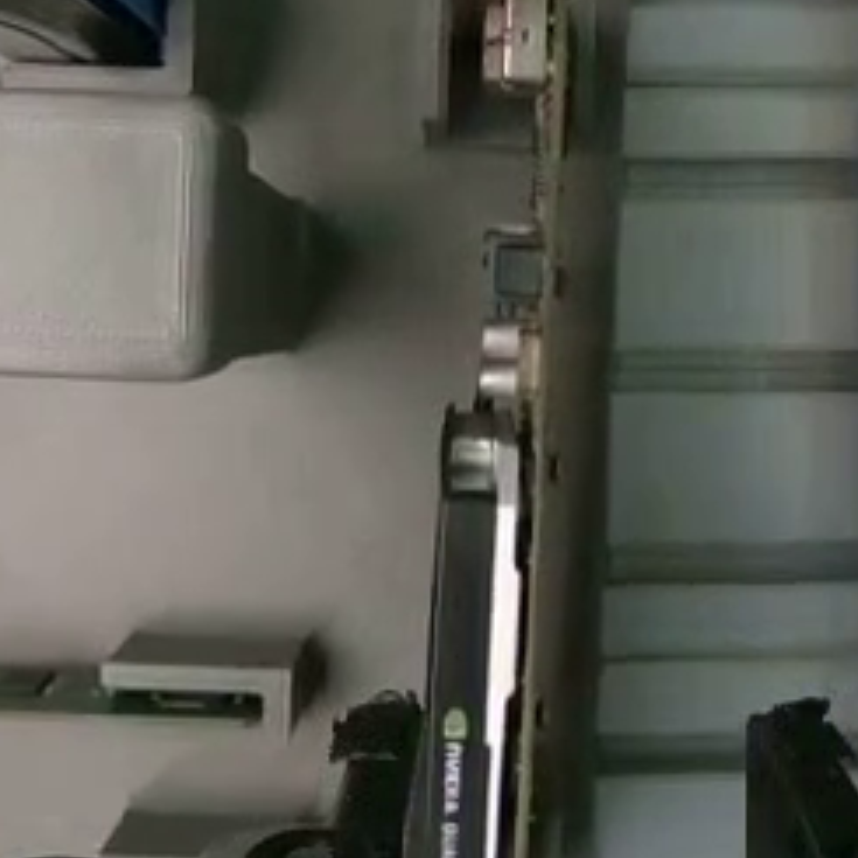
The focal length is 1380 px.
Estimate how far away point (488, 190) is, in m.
0.277
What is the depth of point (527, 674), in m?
0.206
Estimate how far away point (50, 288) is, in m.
0.137
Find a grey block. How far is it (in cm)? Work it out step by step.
Pixel: (113, 243)
Edges: (121, 375), (133, 99)
Size in the image = √((133 - 121)² + (375 - 99)²) = 276 px
Real size ≈ 2.8 cm
Depth = focal length × real size / size in the image = 1380 × 2.8 / 276 = 14.0 cm
